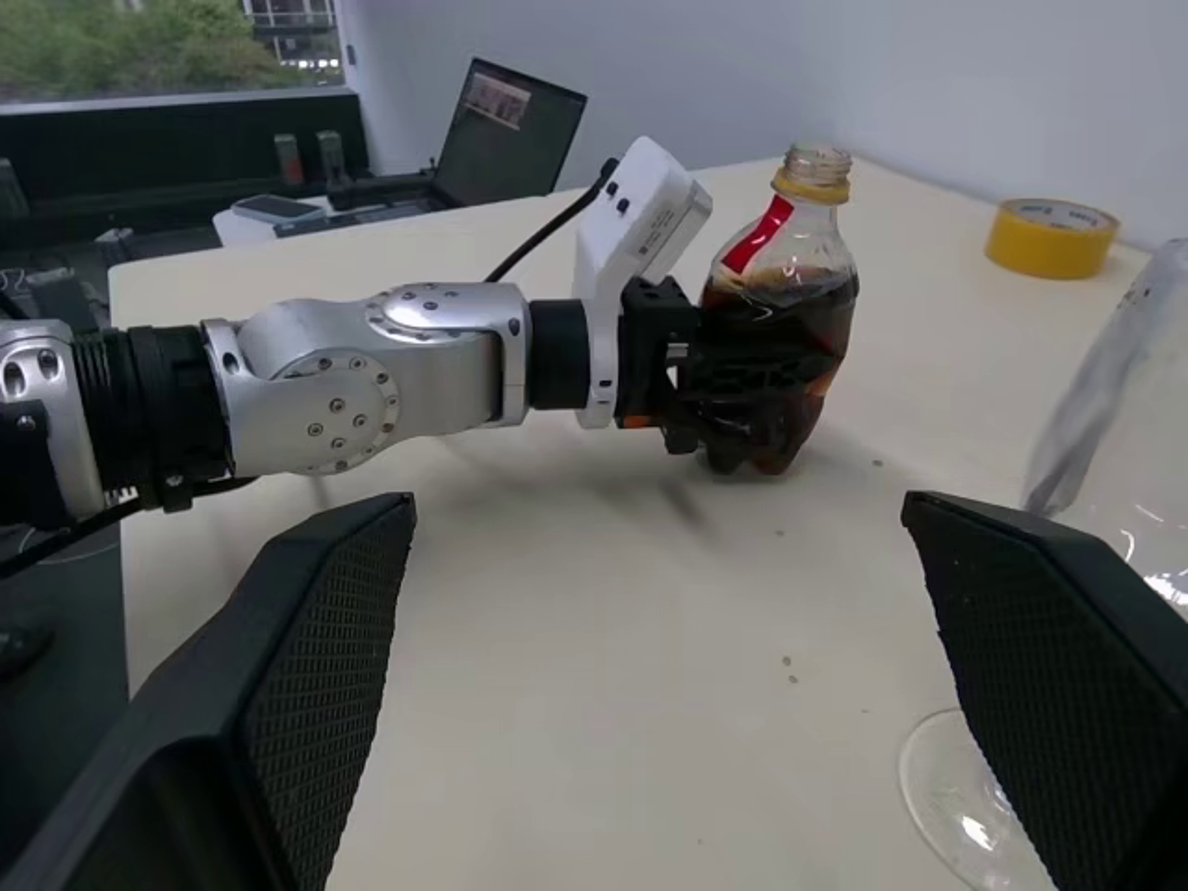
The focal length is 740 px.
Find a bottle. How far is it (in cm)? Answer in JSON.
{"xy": [782, 288], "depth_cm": 30.6}
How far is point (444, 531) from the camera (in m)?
0.323
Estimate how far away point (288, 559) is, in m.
0.074
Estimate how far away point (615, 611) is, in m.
0.290
